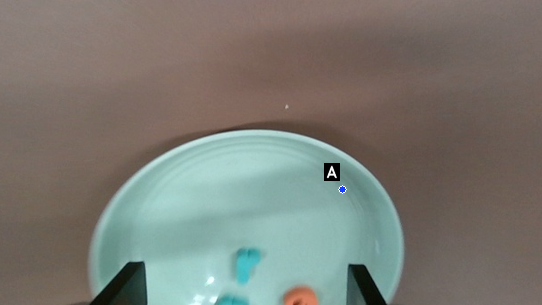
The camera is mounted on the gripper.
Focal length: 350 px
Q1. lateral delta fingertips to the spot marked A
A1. Right by 57 mm

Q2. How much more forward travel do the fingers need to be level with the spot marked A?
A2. 65 mm

